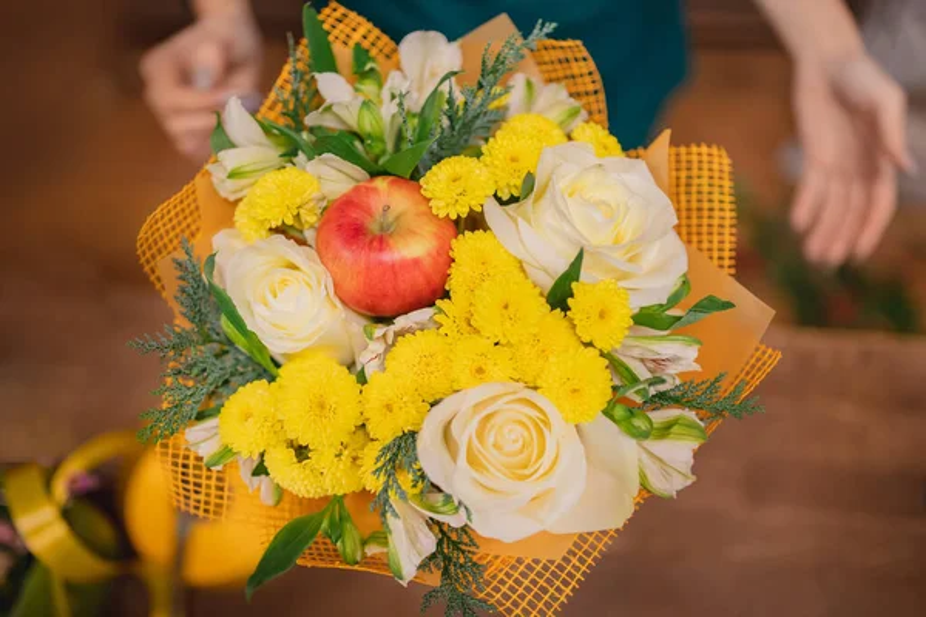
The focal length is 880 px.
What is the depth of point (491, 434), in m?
0.421
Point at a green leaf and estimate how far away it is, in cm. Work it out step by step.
Pixel: (236, 323)
Opposite edges: (204, 264), (273, 375)
Span in the image = √((273 - 204)² + (375 - 264)²) = 131 px
Actual span ≈ 7.0 cm
Depth = focal length · actual span / span in the image = 880 · 7.0 / 131 = 47.0 cm
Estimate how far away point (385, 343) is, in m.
0.450
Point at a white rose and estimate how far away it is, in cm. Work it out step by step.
Pixel: (527, 463)
Opposite edges: (420, 432), (633, 495)
Span in the image = √((633 - 420)² + (495 - 432)²) = 222 px
Actual span ≈ 10.7 cm
Depth = focal length · actual span / span in the image = 880 · 10.7 / 222 = 42.4 cm
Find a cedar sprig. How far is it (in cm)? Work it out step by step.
Pixel: (193, 357)
Opposite edges: (181, 429), (189, 242)
Span in the image = √((189 - 181)² + (429 - 242)²) = 187 px
Actual span ≈ 10.4 cm
Depth = focal length · actual span / span in the image = 880 · 10.4 / 187 = 48.9 cm
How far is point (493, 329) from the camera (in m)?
0.426
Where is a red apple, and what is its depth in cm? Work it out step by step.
Pixel: (385, 247)
Opposite edges: (354, 187), (419, 307)
Span in the image = √((419 - 354)² + (307 - 187)²) = 136 px
Actual span ≈ 7.1 cm
Depth = focal length · actual span / span in the image = 880 · 7.1 / 136 = 45.9 cm
